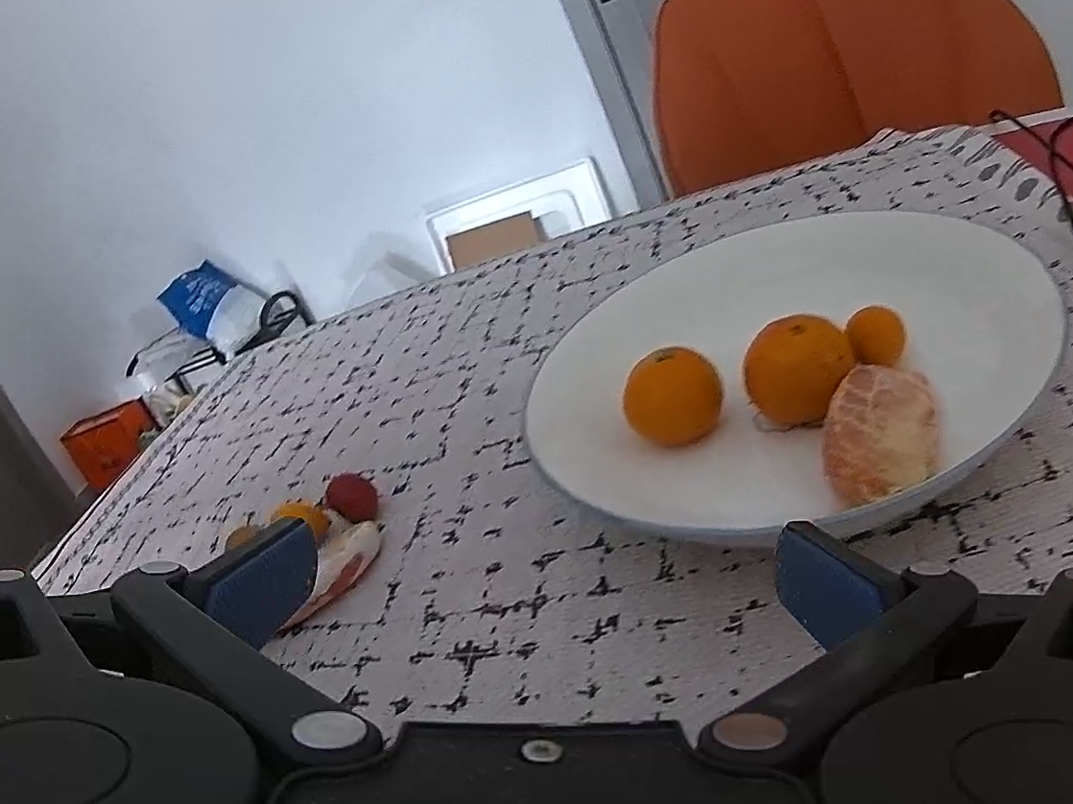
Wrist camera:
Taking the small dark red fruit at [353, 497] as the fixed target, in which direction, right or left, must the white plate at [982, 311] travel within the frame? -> Left
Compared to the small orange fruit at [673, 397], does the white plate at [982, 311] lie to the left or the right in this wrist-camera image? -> Right
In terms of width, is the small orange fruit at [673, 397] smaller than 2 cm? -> No
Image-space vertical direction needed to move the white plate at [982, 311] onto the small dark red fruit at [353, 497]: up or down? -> Down
